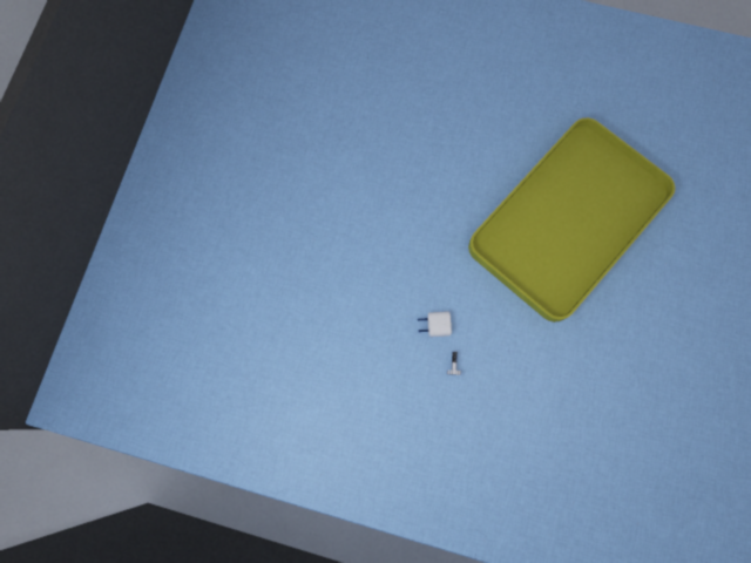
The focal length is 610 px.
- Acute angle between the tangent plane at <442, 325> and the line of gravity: 88°
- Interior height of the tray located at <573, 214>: 24 mm
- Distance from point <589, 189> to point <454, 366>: 399 mm
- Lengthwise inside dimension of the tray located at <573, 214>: 323 mm
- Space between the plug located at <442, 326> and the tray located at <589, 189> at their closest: 102 mm
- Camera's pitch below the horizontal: 77°
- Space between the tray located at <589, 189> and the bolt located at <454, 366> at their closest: 142 mm
